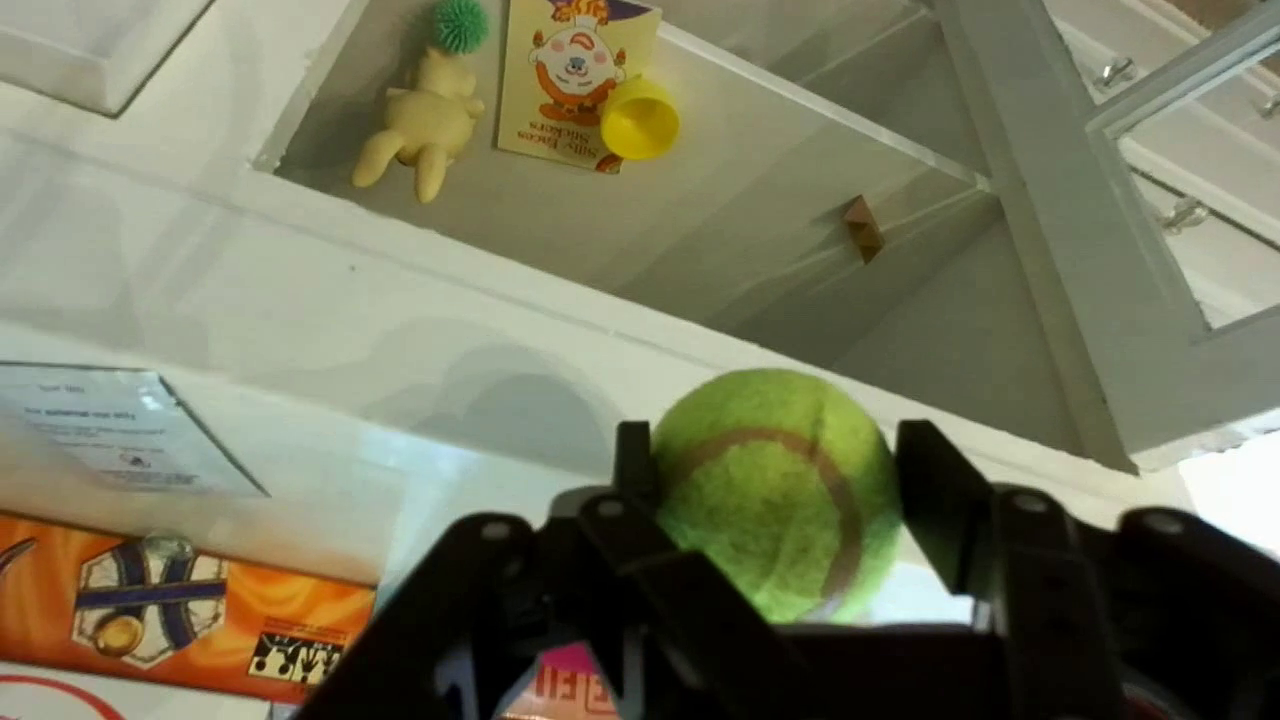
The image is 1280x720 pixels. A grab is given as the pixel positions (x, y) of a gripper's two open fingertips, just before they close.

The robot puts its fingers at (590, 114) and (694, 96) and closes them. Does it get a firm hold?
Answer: Yes

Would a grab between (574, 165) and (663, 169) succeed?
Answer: No

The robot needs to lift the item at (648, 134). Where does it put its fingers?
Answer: [[591, 103], [692, 114]]

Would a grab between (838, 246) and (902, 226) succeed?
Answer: Yes

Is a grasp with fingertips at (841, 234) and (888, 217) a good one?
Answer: Yes

